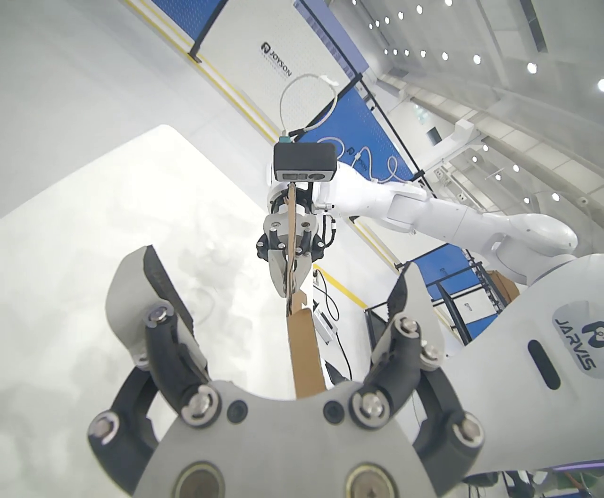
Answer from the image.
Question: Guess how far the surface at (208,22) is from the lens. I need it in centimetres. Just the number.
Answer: 212.8

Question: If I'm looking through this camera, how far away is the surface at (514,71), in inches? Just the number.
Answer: 123.7

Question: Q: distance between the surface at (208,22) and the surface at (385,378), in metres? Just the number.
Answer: 3.259

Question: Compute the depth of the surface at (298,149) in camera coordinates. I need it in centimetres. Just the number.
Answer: 23.2

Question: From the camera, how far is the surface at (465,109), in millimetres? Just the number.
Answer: 4378

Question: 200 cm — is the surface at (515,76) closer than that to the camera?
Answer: No

